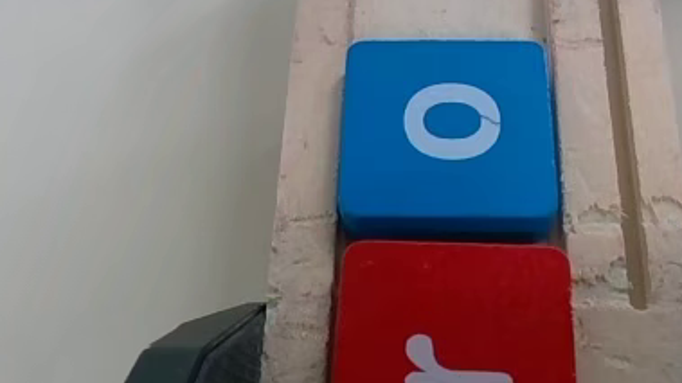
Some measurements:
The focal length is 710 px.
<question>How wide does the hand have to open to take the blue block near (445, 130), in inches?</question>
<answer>1.2 inches</answer>
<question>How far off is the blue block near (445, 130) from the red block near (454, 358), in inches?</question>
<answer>1.4 inches</answer>
